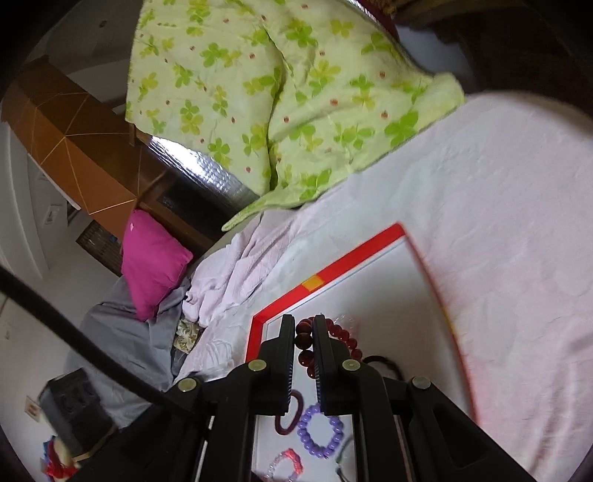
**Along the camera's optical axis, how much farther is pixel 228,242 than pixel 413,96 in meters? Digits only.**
0.274

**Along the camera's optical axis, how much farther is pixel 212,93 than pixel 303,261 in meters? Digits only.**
0.156

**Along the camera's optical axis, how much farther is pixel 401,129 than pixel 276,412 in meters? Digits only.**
0.310

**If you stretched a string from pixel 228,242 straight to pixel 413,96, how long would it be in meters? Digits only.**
0.668

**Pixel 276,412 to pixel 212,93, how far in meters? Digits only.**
0.844

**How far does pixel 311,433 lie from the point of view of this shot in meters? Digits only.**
0.186

